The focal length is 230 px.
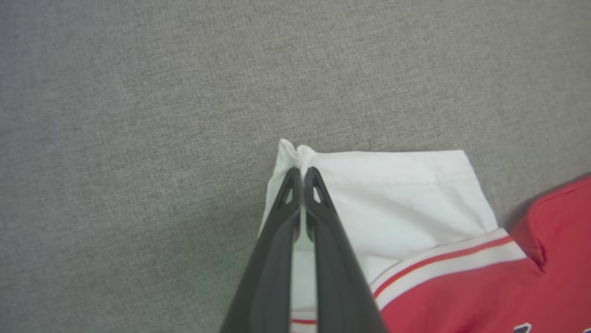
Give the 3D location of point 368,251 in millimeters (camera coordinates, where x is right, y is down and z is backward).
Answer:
(43, 55, -130)

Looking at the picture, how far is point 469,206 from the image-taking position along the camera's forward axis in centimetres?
13.8

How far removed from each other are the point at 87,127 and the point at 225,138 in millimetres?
74

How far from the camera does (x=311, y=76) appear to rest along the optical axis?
0.431 ft

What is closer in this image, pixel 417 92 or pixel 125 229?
pixel 125 229

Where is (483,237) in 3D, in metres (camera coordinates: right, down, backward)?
(0.120, 0.051, -0.138)

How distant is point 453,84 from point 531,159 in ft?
0.254

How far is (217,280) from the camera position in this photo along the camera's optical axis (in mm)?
120

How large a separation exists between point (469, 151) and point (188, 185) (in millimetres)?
171

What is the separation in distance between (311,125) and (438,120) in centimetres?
8.1

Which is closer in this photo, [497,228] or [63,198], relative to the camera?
[63,198]

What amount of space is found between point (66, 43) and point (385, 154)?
19.4 cm

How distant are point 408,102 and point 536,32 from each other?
126 mm

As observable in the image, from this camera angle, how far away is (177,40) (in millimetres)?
125

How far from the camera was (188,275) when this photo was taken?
118mm

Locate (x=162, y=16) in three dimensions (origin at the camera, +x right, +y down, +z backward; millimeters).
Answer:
(-77, -82, -126)

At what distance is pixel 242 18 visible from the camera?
0.131 m

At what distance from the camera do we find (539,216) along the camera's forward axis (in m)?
0.142

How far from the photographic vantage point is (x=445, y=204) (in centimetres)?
13.6

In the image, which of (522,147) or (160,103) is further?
(522,147)

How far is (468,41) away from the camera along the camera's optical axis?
0.146 meters
